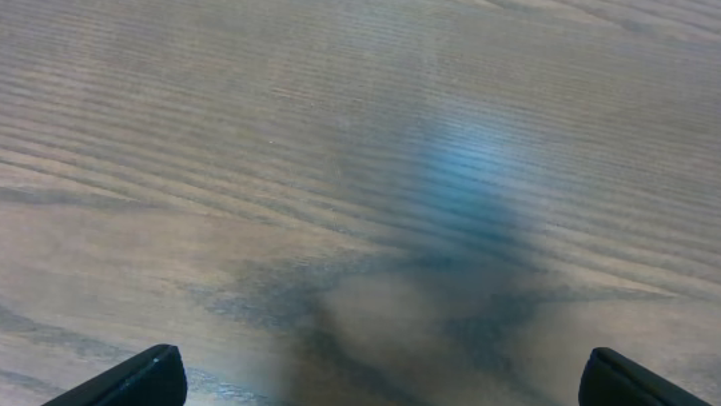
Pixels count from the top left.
As for the spot at (164, 103) and the spot at (139, 239), the farther away is the spot at (164, 103).
Looking at the spot at (518, 346) and the spot at (279, 111), what sits nearer the lens is the spot at (518, 346).
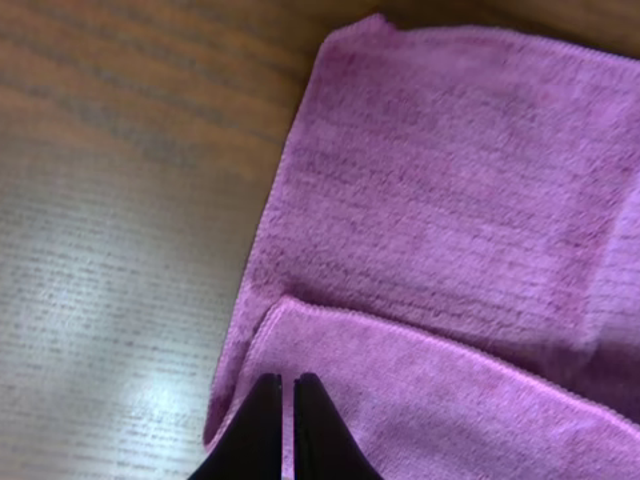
As for the spot at (132, 436) and the spot at (166, 179), the farther away is the spot at (132, 436).
Looking at the spot at (619, 356) and the spot at (180, 415), what sits nearer the lens is the spot at (180, 415).
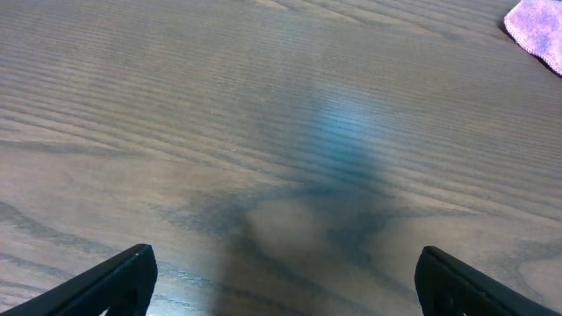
As for the spot at (401, 156) and the spot at (296, 266), the farther away is the spot at (401, 156).
Looking at the spot at (381, 35) and the spot at (104, 125), what sits nearer the lens is the spot at (104, 125).
